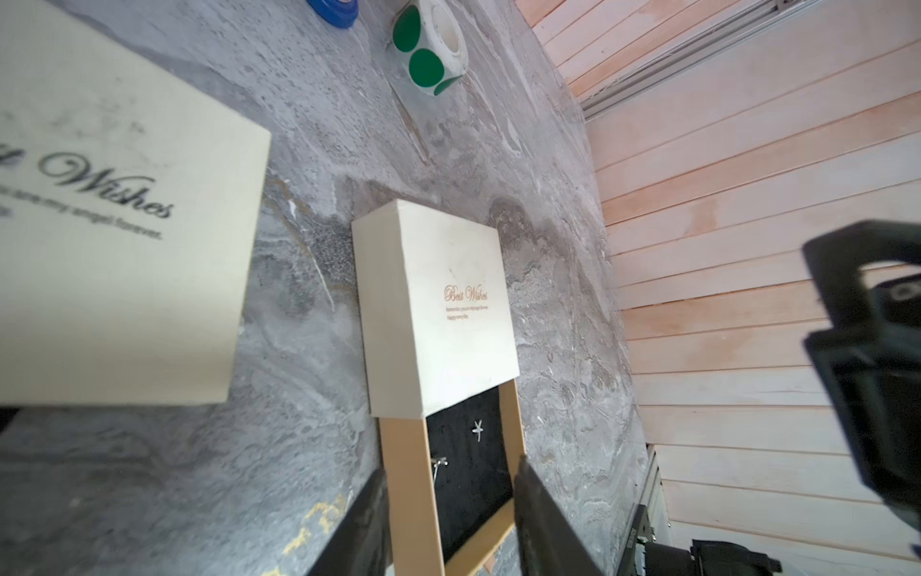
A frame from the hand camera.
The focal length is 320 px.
[request] Project the fingertip-to-cream sleeve seen at (x=438, y=310) vector onto the approach axis: how long is it? Tell me briefly.
[reply] 2.8 inches forward.
[request] What is the two-direction offset between the gripper axis and the cream sleeve seen at (x=438, y=310)? Tell me briefly.
[reply] Roughly 0.3 inches to the left and 0.5 inches up.
